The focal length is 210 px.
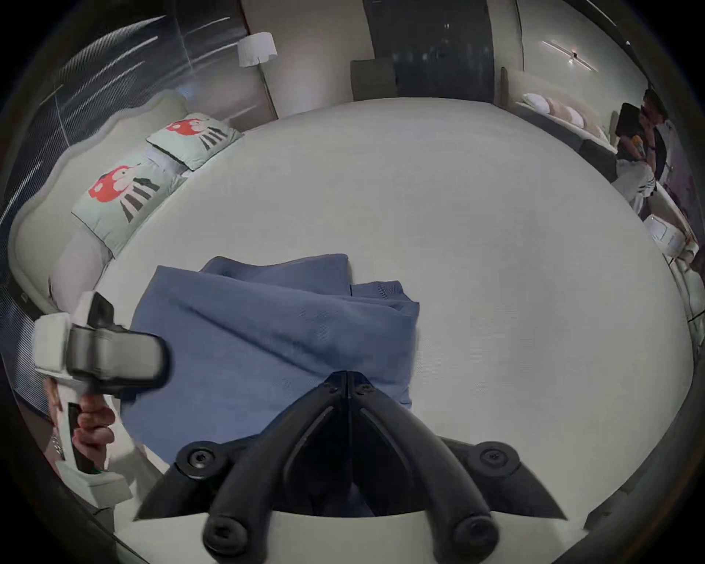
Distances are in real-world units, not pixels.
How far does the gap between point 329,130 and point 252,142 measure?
16.50 inches

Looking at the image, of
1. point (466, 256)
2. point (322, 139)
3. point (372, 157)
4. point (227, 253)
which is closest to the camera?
point (466, 256)

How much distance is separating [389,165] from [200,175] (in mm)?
707

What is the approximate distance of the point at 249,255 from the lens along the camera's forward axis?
0.205 meters

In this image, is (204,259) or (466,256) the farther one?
(204,259)

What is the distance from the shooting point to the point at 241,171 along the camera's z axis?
1.320ft

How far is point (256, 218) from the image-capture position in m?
0.247

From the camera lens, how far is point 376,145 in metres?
0.325

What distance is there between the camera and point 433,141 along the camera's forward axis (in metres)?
0.309

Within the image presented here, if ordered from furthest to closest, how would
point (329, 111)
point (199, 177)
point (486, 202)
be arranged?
1. point (329, 111)
2. point (199, 177)
3. point (486, 202)

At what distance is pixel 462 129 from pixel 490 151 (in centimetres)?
14.7

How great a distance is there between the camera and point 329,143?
38.1 cm

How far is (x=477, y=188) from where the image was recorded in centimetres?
20.7

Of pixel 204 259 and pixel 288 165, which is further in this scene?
pixel 288 165

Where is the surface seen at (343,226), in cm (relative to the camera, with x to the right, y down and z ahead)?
(-0.9, -5.6, 20.0)

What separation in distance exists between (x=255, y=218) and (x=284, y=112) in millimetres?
2798

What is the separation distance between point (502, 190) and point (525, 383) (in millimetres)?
223

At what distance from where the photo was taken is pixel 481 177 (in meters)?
0.220

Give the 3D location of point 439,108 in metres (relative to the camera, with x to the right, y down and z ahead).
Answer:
(0.320, -0.643, 0.546)

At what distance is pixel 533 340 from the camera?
0.111 metres

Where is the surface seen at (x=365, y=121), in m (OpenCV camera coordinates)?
(0.037, -0.456, 0.473)

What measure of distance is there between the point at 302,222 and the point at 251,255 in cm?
6.6

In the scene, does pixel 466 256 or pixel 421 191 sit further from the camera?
pixel 421 191
